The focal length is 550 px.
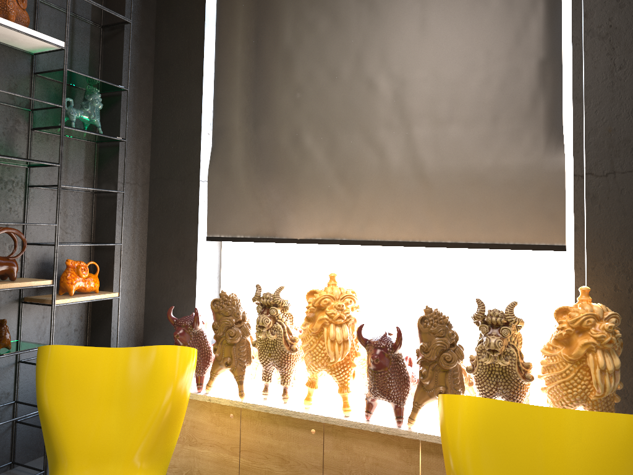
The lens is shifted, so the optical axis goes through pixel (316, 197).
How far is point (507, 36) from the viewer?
2.91 meters

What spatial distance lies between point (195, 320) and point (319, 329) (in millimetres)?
705

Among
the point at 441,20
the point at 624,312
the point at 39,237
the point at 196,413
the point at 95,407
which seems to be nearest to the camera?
the point at 95,407

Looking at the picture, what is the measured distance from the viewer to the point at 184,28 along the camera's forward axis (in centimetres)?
383

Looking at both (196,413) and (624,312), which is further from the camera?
(196,413)

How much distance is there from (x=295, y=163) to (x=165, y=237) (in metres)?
1.12

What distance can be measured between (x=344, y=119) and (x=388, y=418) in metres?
1.68

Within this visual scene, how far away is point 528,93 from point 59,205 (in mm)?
2636

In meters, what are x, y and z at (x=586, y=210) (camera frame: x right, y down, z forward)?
(1.23, 0.06, 2.50)

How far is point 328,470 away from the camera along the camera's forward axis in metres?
2.52

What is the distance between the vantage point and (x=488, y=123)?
9.58 ft

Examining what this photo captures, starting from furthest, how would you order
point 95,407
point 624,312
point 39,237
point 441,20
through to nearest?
point 39,237 → point 441,20 → point 624,312 → point 95,407

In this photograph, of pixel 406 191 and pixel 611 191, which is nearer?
pixel 611 191

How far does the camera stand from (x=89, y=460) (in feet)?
6.92

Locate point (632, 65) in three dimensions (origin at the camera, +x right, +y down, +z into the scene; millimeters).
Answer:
(1419, -593, 2459)

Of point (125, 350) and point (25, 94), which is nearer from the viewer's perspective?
point (125, 350)

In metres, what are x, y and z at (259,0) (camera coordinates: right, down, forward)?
(-0.37, -1.29, 3.57)

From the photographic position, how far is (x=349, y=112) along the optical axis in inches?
128

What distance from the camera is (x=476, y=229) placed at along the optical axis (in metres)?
2.91

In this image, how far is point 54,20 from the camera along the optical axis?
11.1 feet

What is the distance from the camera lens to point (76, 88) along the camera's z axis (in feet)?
11.6

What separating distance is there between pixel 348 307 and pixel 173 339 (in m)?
1.69

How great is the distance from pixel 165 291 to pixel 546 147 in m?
2.57
